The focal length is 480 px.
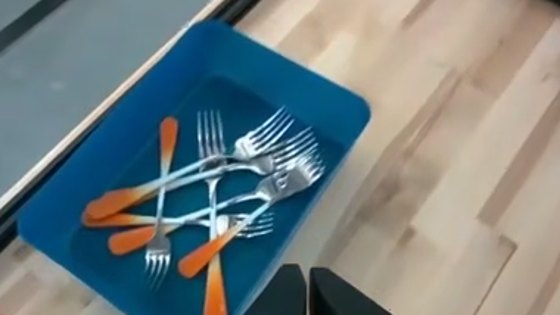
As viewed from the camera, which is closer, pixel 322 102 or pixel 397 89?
pixel 322 102

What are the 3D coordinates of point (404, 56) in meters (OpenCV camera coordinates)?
(0.131, -0.105, 0.520)

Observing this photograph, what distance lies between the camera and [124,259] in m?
0.408

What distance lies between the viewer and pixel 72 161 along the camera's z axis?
0.390 metres

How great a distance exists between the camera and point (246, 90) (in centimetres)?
49.3

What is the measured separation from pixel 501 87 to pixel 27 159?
1.344 m

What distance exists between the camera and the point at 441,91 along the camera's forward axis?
50.1 cm

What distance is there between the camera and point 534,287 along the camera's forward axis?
40.8cm

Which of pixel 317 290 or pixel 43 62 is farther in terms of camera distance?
pixel 43 62

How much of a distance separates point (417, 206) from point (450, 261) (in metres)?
0.056

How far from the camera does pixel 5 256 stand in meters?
0.409

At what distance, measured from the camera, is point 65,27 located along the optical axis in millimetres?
1664

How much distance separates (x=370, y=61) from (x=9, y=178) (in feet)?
4.122

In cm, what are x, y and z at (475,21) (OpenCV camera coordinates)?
(21.4, -14.8, 54.6)

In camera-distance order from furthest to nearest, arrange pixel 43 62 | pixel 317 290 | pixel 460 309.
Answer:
pixel 43 62 > pixel 460 309 > pixel 317 290

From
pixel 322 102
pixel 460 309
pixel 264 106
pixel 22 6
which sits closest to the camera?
pixel 460 309

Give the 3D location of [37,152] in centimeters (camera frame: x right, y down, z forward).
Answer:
(-73.4, -1.5, 142.1)

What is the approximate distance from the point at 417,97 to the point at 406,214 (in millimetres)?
129

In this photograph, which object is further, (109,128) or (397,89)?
(397,89)

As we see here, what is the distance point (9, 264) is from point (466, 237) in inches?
16.07

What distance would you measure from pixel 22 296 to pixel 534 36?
1.885ft

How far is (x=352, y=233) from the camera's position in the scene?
1.403 feet

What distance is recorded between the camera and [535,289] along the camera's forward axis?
407 mm
